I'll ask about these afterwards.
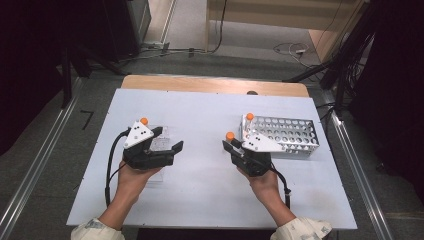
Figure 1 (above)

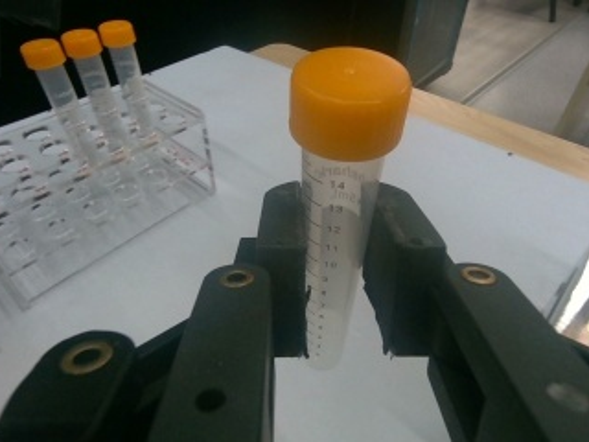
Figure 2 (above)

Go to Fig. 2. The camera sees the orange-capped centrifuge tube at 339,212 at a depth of 7.3 centimetres.
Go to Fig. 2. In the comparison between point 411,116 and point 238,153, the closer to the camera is point 238,153.
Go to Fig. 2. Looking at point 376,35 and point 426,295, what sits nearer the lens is point 426,295.
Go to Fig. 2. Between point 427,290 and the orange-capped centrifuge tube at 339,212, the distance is 2.2 centimetres.
